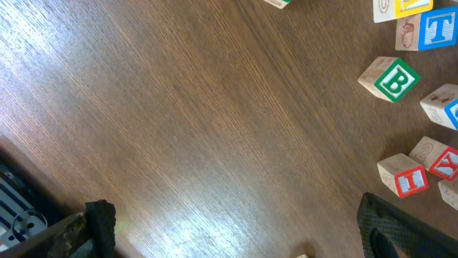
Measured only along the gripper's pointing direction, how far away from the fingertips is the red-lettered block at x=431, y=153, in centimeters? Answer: About 13.5cm.
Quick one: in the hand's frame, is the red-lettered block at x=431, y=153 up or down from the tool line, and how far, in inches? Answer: 2.2in down.
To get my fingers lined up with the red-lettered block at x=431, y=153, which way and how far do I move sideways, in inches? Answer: 8.3in right.
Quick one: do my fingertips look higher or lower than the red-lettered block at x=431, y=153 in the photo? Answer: Lower.
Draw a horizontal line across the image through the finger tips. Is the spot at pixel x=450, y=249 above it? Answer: No.
